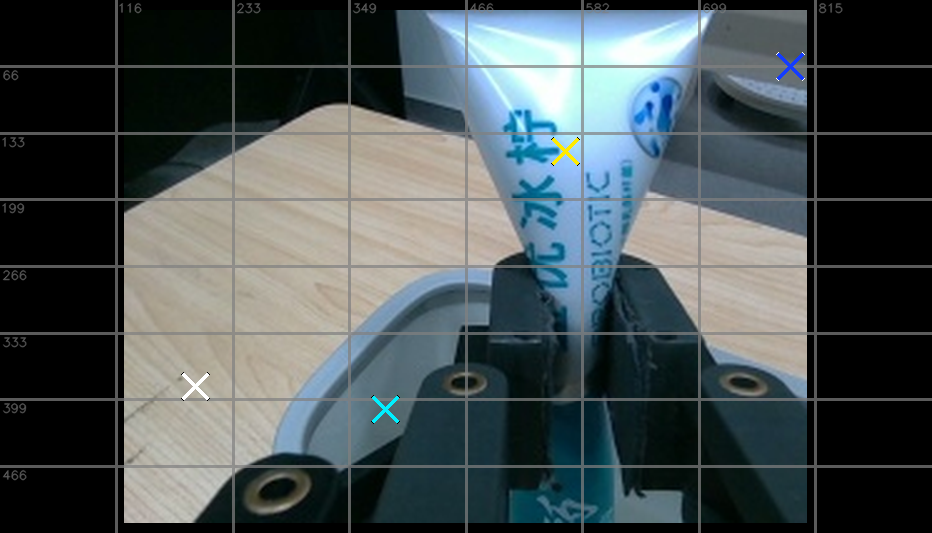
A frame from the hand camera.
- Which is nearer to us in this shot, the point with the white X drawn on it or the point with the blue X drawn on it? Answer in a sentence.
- Of the point with the white X drawn on it and the point with the blue X drawn on it, the shallower in depth is the point with the white X drawn on it.
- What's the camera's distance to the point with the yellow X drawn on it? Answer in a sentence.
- Along the camera's viewing axis, the point with the yellow X drawn on it is 0.078 m out.
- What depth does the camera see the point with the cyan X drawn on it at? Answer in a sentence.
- From the viewpoint of this photo, the point with the cyan X drawn on it is 0.149 m away.
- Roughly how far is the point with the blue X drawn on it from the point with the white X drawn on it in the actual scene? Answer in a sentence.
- The distance of the point with the blue X drawn on it from the point with the white X drawn on it is about 1.288 m.
